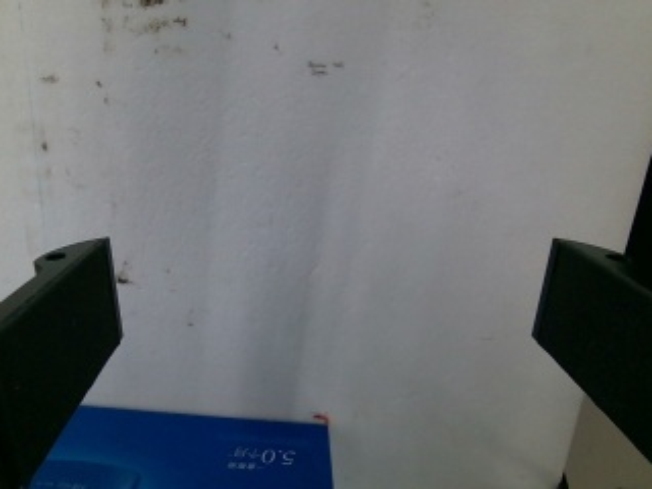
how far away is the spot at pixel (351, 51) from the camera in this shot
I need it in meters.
around 0.202 metres
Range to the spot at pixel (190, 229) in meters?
around 0.217 metres
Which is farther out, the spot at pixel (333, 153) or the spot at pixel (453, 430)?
the spot at pixel (453, 430)
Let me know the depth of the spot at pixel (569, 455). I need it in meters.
around 0.269 metres
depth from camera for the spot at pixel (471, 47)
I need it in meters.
around 0.205 metres
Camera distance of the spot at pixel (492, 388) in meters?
around 0.252 metres
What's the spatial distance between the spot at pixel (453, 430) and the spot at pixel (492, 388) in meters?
around 0.034 metres
